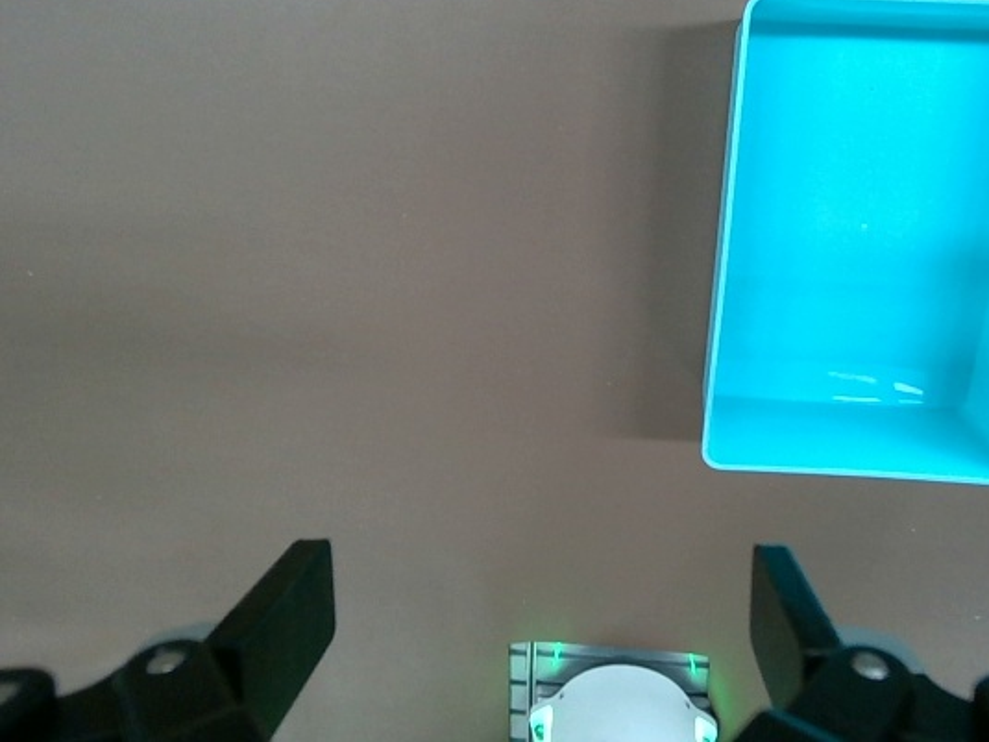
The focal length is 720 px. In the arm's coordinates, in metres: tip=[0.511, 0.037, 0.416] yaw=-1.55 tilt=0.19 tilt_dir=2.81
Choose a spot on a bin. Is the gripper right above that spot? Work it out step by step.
Bin: at (758, 224)
Going straight down, the gripper lands at: (610, 223)
Offset right in the image ~ 0.117 m
Offset up in the image ~ -0.001 m
Image right, in the arm's axes = (cos(yaw), sin(yaw)) = (cos(-1.55), sin(-1.55)) = (0.021, -1.000)
Image up, in the arm's axes = (-sin(yaw), cos(yaw)) = (1.000, 0.021)
Move = offset right * image right + offset up * image up = 0.117 * (0.021, -1.000) + (-0.001) * (1.000, 0.021) = (0.001, -0.117) m
New position = tip + move = (0.511, 0.037) + (0.001, -0.117) = (0.512, -0.080) m
Length of the move = sqrt(0.001**2 + (-0.117)**2) = 0.117 m
Lined up (within 0.02 m)? 0.117 >= 0.02, so no
